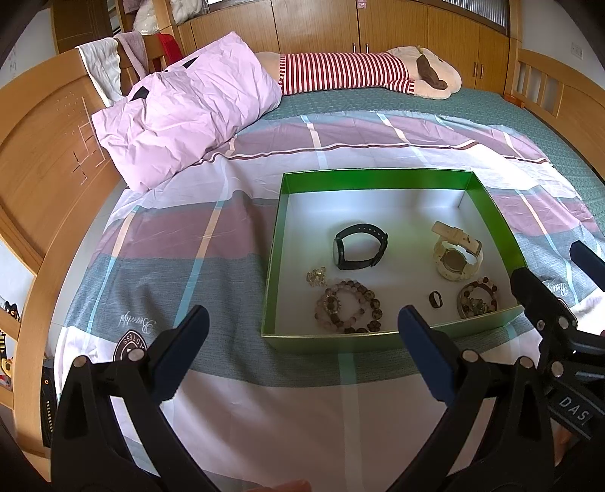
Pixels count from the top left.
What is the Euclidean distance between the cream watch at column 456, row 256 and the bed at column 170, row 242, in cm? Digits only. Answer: 42.0
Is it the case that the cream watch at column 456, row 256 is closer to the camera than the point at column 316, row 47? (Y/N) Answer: Y.
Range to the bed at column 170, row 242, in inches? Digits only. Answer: 13.4
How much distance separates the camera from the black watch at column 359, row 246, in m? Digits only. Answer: 0.290
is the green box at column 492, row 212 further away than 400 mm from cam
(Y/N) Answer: N.
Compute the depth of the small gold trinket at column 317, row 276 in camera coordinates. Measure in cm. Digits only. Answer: 26.6
